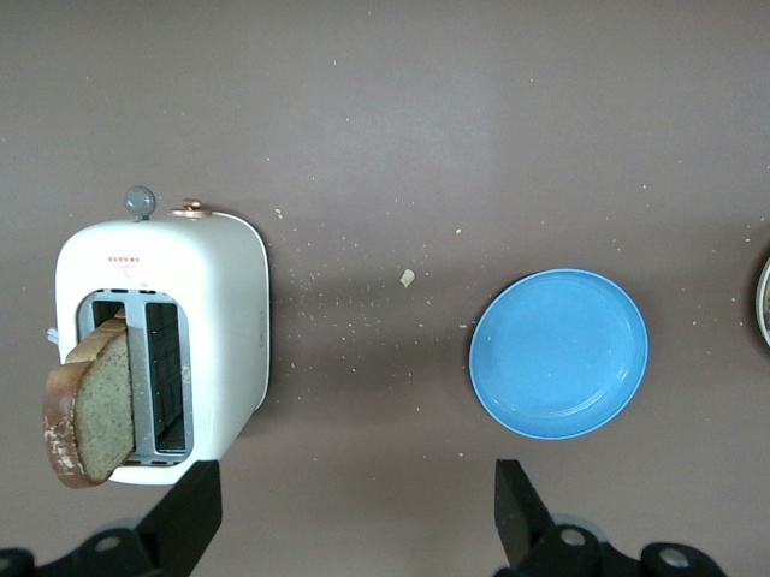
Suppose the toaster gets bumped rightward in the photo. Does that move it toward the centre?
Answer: Yes.
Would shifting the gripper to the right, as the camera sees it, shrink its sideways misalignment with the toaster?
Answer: No.
